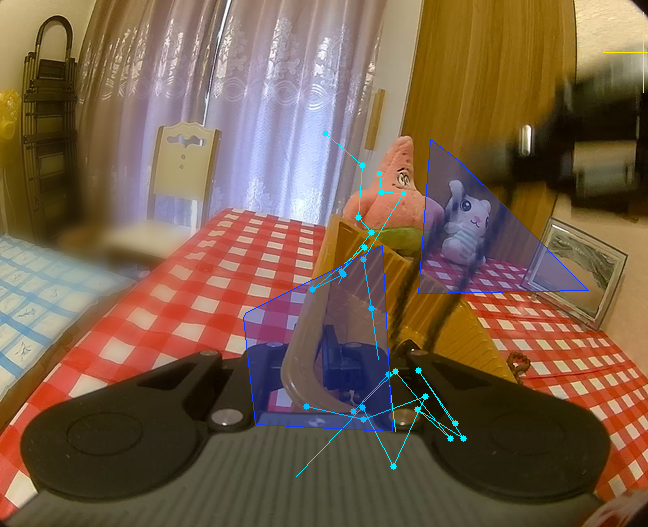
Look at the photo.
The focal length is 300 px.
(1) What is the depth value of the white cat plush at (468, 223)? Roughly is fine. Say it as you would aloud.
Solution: five hundred ninety-two millimetres
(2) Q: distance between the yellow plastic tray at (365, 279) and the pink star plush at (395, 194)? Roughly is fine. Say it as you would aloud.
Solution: two hundred eighty-five millimetres
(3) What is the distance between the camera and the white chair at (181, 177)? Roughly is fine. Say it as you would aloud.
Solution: one thousand three hundred ninety-two millimetres
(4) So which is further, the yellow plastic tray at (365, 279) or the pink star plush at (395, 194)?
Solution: the pink star plush
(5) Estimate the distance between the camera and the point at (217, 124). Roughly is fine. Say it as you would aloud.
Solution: one thousand three hundred ninety-one millimetres
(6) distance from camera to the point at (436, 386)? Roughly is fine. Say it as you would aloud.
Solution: sixty-seven millimetres
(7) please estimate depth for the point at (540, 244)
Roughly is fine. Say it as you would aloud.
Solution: five hundred twenty-five millimetres
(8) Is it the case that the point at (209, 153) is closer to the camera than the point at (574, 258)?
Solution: no
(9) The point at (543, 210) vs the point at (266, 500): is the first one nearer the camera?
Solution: no
